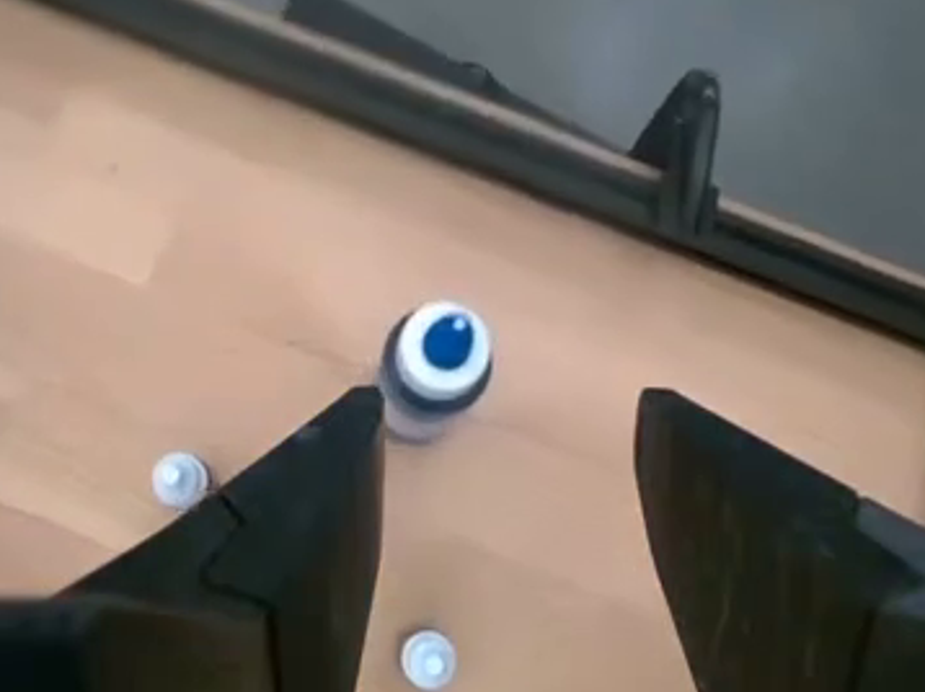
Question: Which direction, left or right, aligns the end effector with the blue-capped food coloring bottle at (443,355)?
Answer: left

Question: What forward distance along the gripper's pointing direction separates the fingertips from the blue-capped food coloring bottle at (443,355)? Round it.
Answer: 13 cm

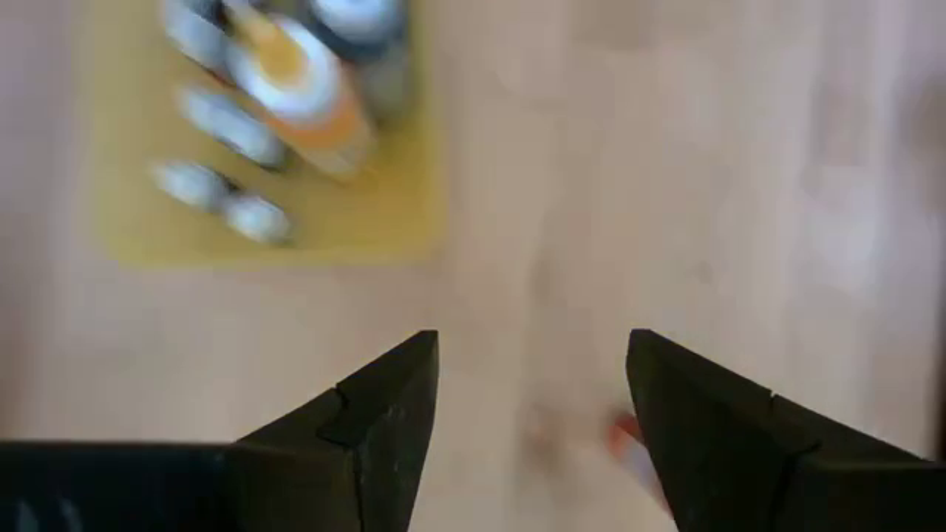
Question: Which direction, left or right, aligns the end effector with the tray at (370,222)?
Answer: left

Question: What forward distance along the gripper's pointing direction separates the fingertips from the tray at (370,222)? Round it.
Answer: 14 cm

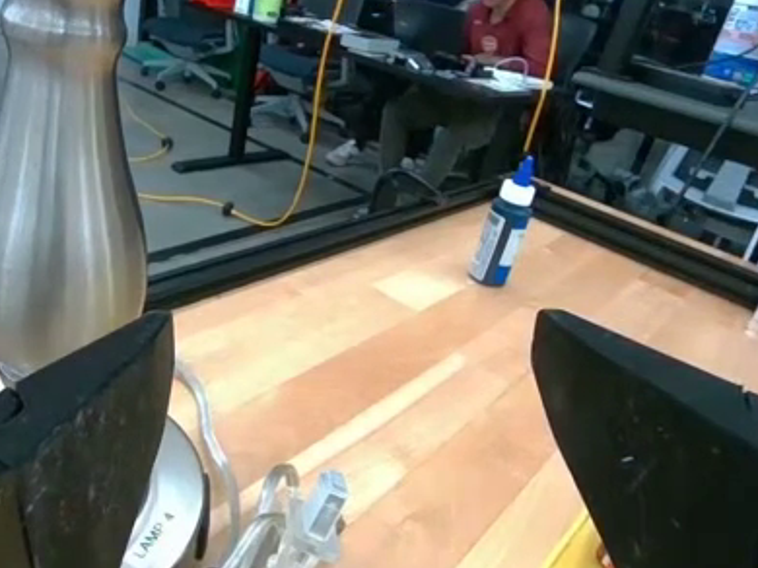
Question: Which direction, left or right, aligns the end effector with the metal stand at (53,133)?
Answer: left

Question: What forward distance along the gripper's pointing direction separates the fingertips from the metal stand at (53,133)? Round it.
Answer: 6 cm

